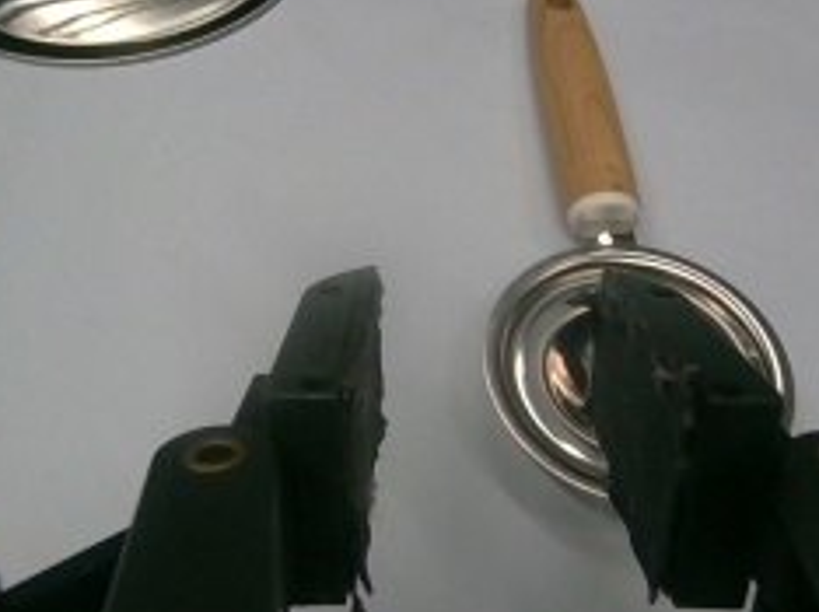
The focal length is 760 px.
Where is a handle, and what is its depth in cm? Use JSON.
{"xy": [579, 113], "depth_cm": 22.5}
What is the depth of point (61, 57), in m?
0.259
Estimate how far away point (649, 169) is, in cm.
23.9
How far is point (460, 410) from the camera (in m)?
0.190
